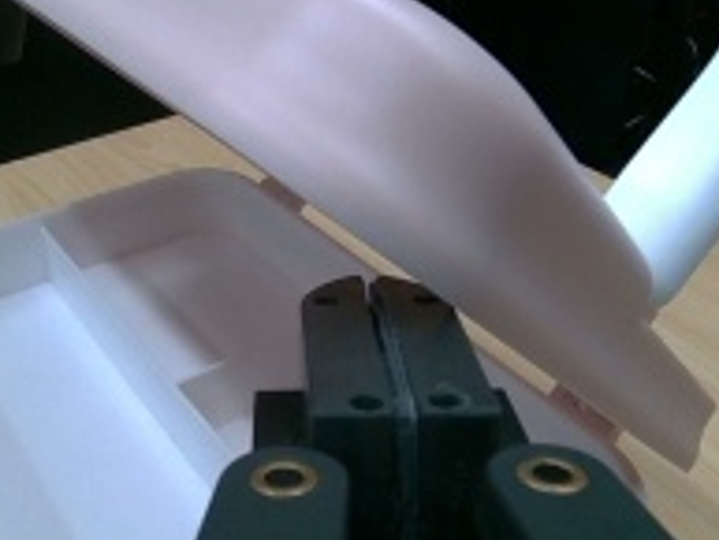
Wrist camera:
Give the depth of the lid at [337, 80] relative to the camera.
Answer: around 89 mm
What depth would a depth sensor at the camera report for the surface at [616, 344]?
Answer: around 121 mm
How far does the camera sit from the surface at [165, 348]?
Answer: around 268 mm
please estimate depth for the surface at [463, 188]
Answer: around 90 mm
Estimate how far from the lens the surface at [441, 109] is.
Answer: around 87 mm
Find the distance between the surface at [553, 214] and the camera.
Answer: around 97 mm
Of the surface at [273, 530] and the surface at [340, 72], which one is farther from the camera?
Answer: the surface at [340, 72]
